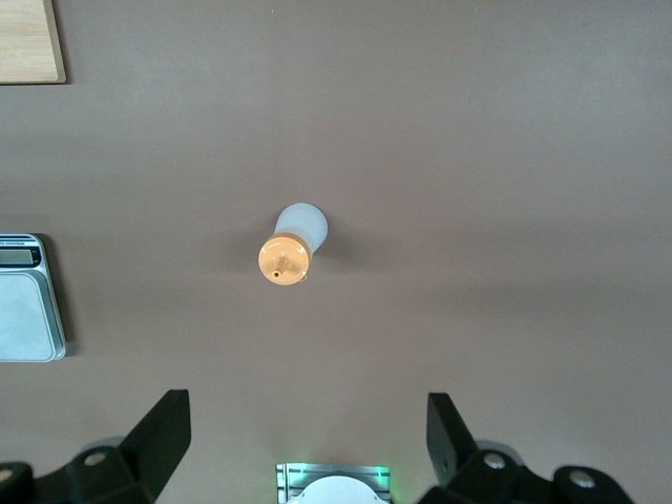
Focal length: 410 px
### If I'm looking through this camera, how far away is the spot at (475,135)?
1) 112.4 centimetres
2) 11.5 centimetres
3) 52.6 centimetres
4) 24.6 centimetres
3

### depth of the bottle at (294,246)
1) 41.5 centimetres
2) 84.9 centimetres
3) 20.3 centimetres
1

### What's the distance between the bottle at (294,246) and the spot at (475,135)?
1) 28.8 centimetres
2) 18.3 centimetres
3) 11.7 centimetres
1

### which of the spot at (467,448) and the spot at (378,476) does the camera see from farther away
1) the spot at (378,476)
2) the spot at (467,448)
1

